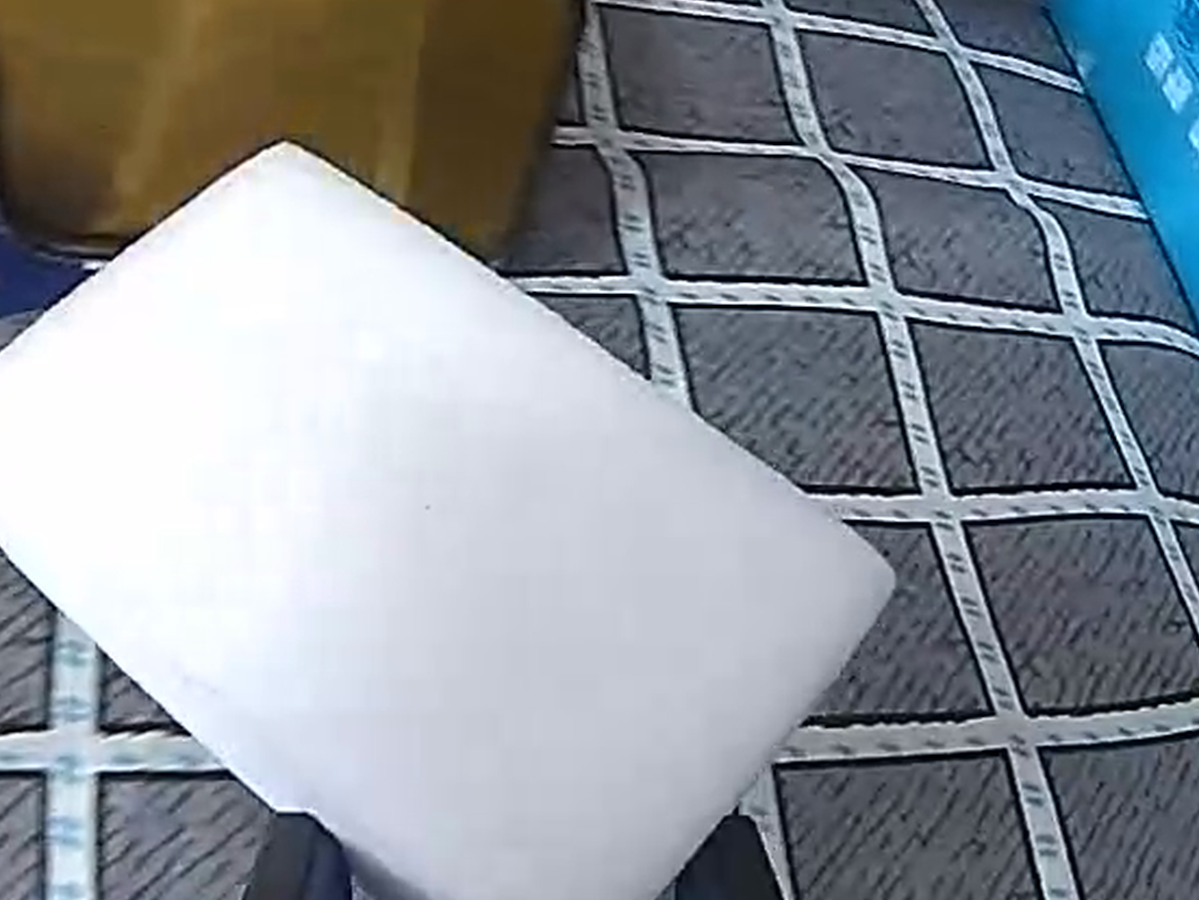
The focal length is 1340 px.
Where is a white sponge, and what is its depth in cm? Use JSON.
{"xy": [476, 601], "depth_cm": 11.1}
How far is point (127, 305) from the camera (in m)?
0.121
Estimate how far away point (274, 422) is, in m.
0.115
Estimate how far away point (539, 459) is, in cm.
11.6
